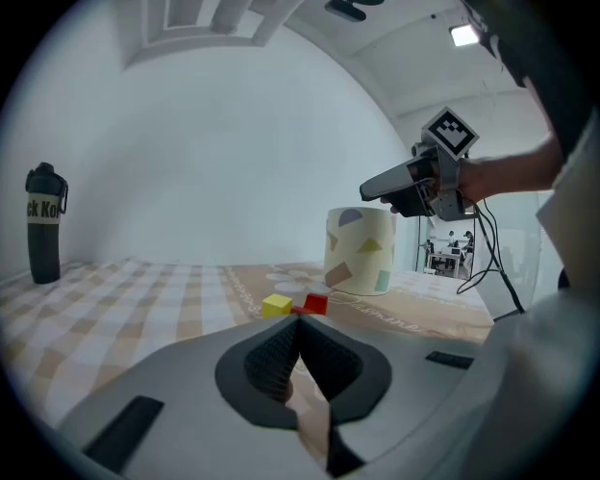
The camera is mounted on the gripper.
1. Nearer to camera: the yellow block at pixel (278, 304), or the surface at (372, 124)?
yellow block at pixel (278, 304)
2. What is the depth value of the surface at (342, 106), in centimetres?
79.9
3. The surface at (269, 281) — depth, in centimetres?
34.5
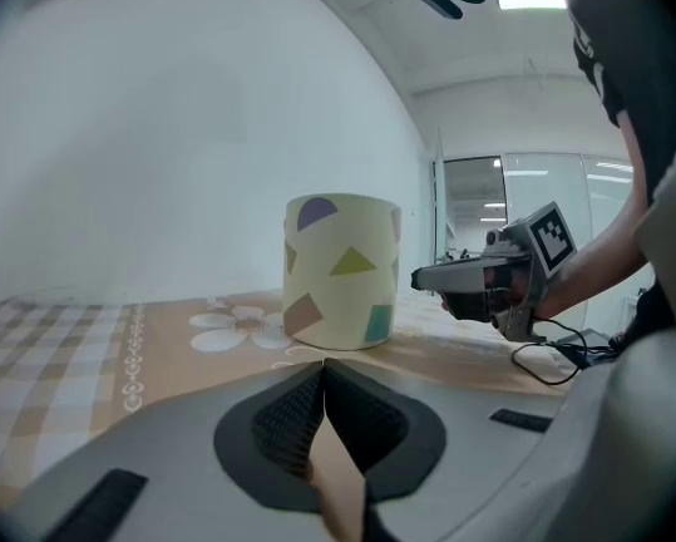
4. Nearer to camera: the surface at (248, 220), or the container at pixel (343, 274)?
container at pixel (343, 274)
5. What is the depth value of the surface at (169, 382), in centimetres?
11.8
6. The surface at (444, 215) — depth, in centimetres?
258.9
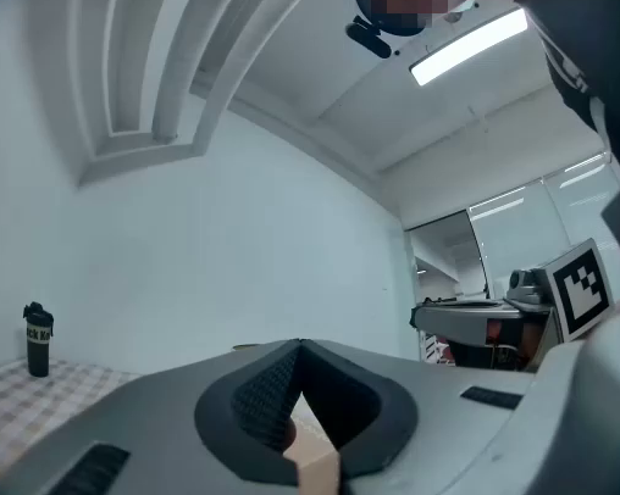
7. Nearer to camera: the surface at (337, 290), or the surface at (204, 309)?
surface at (204, 309)
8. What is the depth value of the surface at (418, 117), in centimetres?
195.1
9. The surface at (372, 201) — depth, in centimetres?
226.4
